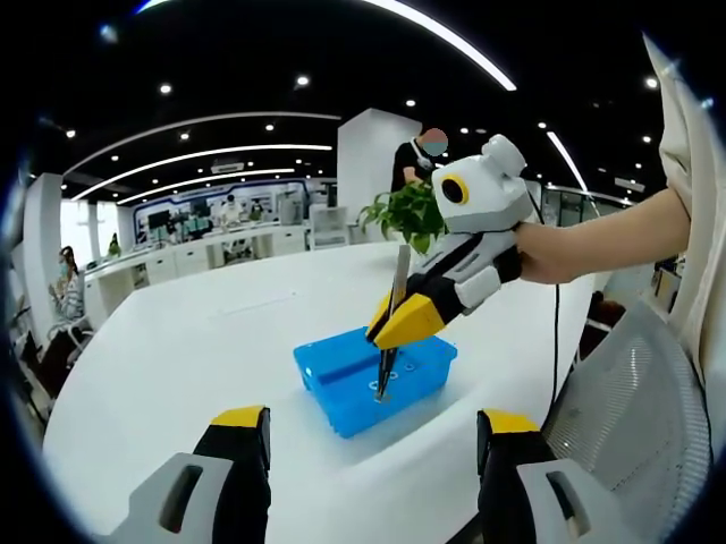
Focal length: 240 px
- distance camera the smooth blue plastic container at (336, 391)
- 278 millimetres, roughly.
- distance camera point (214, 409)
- 225 millimetres, roughly.
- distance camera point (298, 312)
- 503 millimetres, roughly.
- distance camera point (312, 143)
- 3958 millimetres, roughly.
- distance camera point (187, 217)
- 3661 millimetres, roughly.
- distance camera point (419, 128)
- 2952 millimetres, roughly.
